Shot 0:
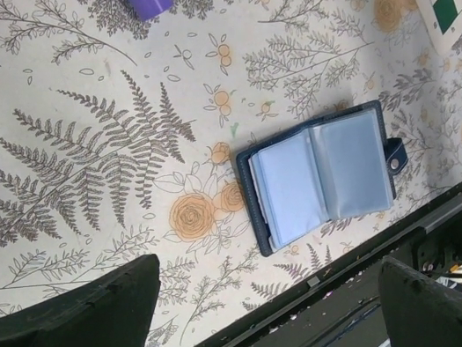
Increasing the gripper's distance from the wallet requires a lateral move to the left.
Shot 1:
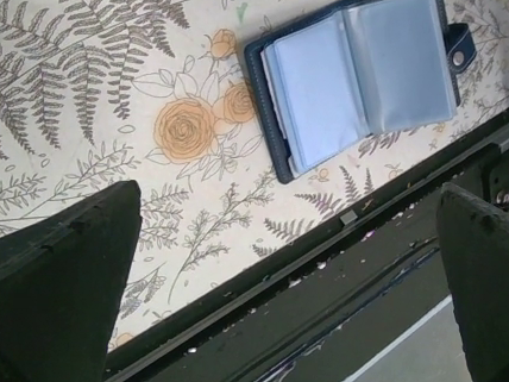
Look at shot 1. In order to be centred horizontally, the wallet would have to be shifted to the left.
